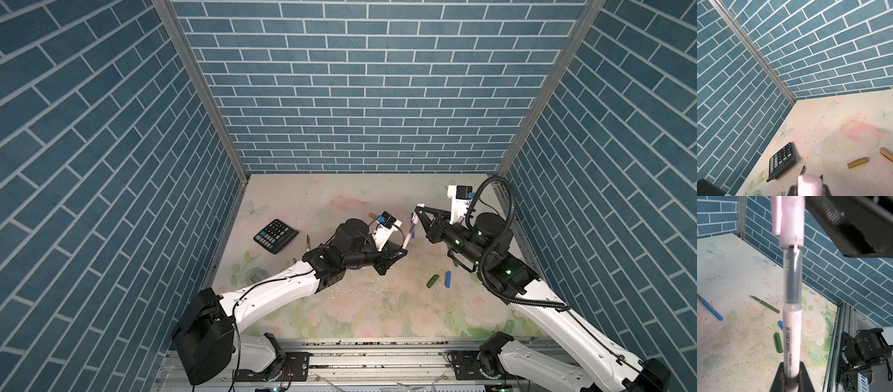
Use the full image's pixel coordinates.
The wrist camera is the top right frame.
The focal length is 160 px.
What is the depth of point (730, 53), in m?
0.761
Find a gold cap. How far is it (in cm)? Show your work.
Position in the image: (858, 163)
Endpoints: (847, 166), (869, 158)
Span in pixels = √((869 − 847)² + (166 − 158)²) = 23 px
True span ≈ 6.4 cm
Distance = focal length × true span ÷ span in pixels = 160 × 6.4 ÷ 23 = 44.5 cm
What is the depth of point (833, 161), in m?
0.517
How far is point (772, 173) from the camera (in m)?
0.603
